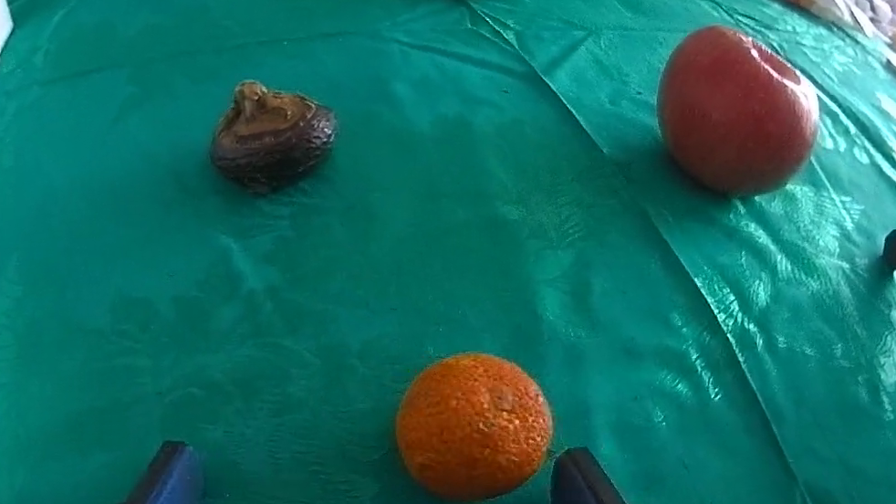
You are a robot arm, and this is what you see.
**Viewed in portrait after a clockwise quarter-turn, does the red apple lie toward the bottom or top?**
bottom

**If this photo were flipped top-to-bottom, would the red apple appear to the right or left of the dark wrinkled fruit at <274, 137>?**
right

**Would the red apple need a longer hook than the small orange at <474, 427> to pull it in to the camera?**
yes

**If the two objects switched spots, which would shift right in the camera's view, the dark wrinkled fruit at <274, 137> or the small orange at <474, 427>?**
the dark wrinkled fruit

